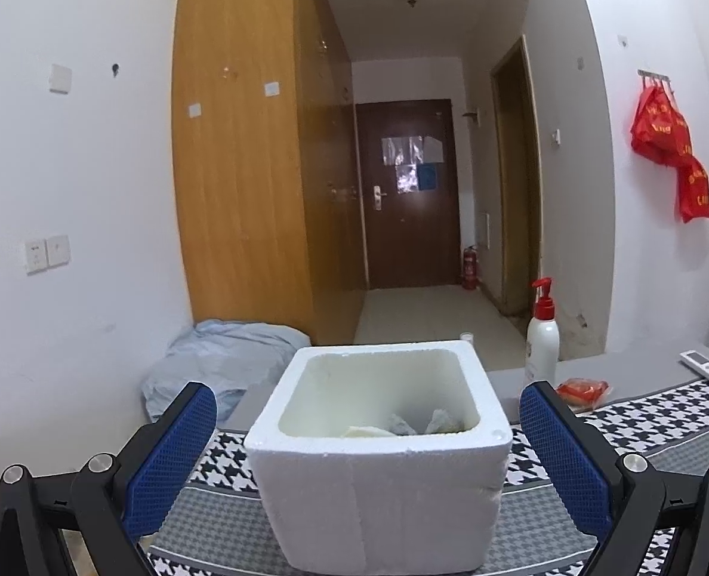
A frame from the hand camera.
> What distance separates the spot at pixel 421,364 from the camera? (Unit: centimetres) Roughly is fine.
36 centimetres
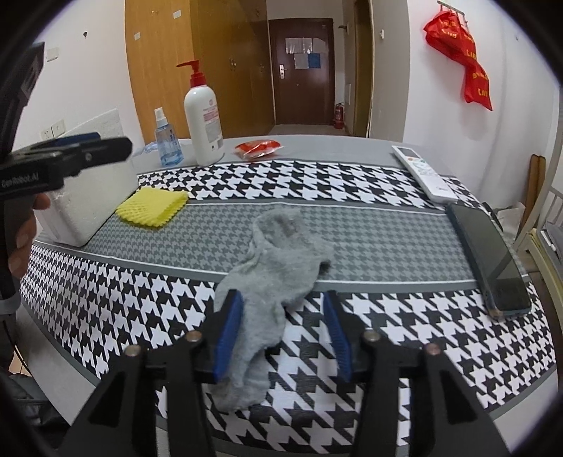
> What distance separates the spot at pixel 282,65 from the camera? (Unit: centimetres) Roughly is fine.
268 centimetres
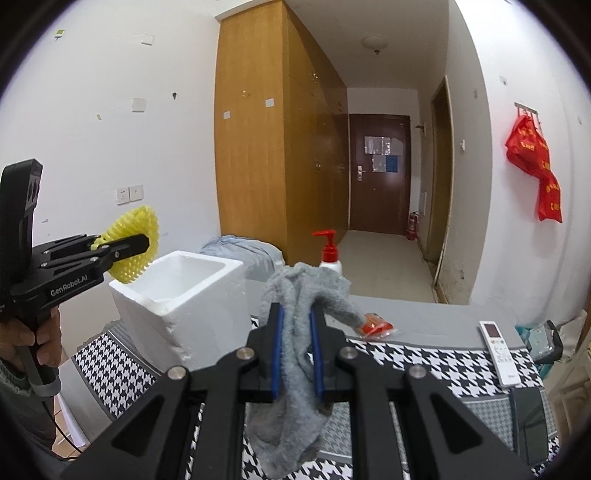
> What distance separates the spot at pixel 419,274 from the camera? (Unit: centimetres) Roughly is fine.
222 centimetres
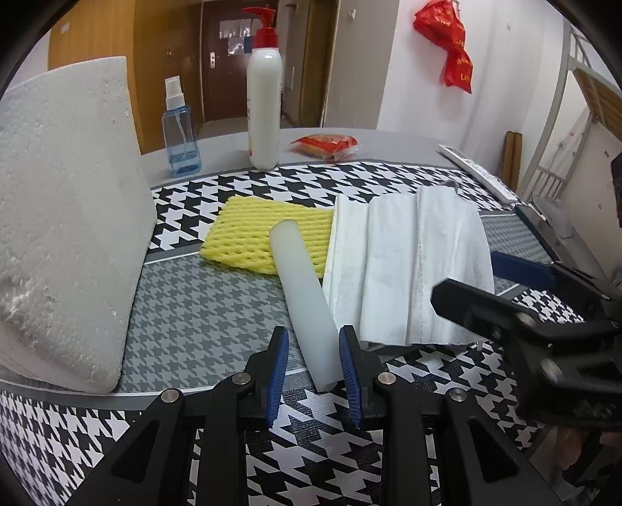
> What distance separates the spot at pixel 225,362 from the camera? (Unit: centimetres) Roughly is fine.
12 centimetres
